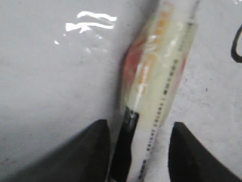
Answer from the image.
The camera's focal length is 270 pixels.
Tell me how to nudge the arm so it's aiming right at the white marker at pixel 155,98.
A. right by 0.3 inches, down by 0.9 inches
B. right by 0.3 inches, up by 0.9 inches
B
